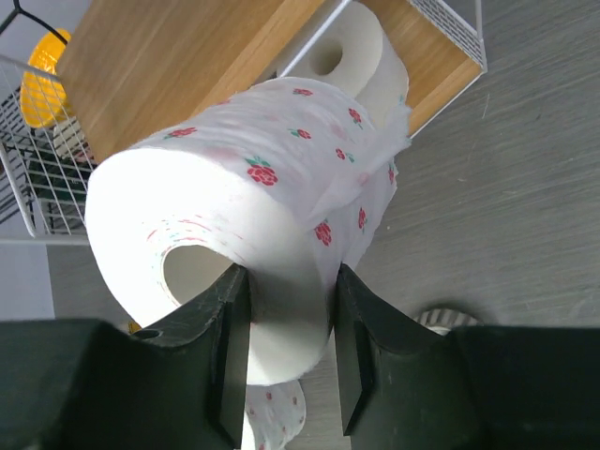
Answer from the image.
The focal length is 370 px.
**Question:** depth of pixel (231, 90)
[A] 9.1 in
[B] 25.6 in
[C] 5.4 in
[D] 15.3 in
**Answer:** [A] 9.1 in

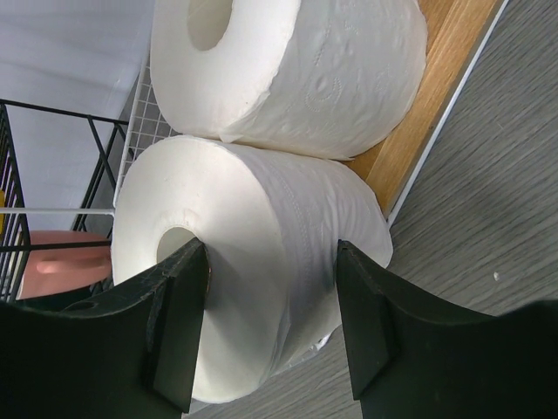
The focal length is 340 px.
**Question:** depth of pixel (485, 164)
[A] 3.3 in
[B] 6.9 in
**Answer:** [B] 6.9 in

